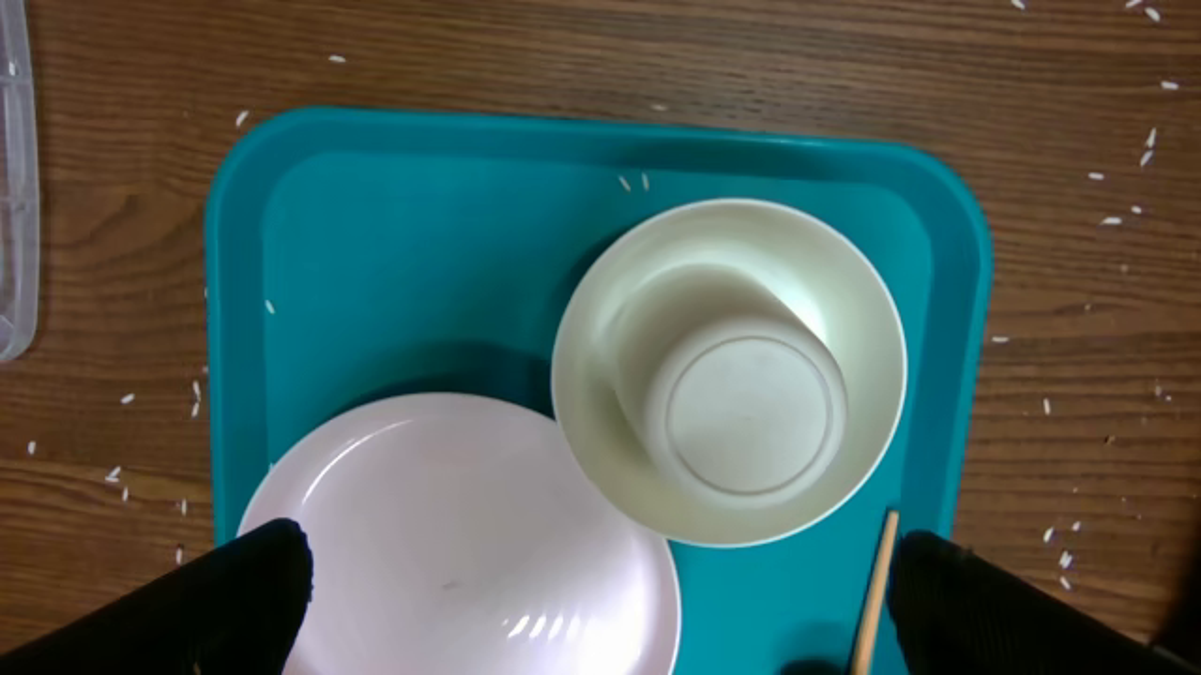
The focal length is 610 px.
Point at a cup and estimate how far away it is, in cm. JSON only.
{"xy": [723, 372], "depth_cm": 16.1}
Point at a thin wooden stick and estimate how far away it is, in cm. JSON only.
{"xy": [869, 621], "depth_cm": 26.6}
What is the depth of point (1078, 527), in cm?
26.1
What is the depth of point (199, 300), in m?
0.255
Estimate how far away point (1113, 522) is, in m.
0.260
